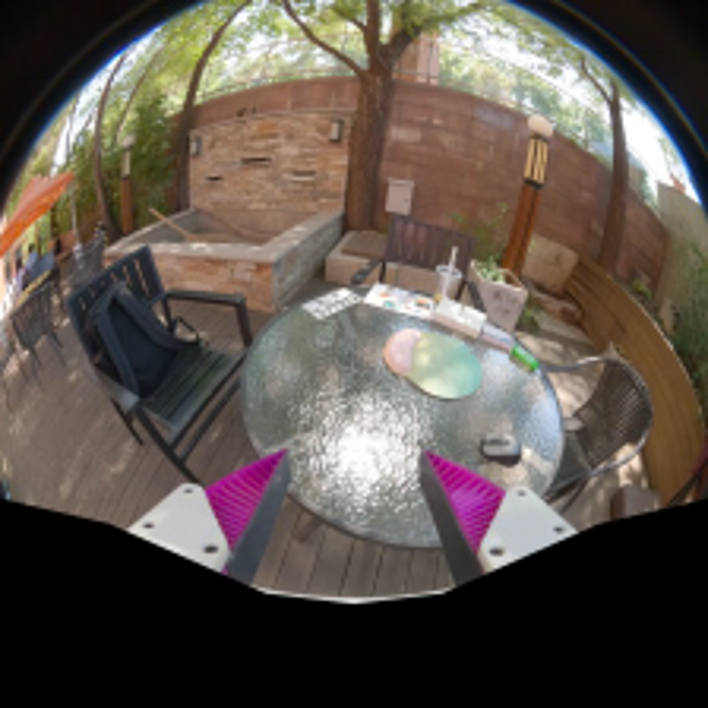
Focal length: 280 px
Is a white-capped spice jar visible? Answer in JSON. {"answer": false}
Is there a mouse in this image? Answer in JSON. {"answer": true}
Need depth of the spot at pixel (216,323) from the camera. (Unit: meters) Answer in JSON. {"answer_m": 1.86}
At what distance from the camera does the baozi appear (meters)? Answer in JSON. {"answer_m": null}
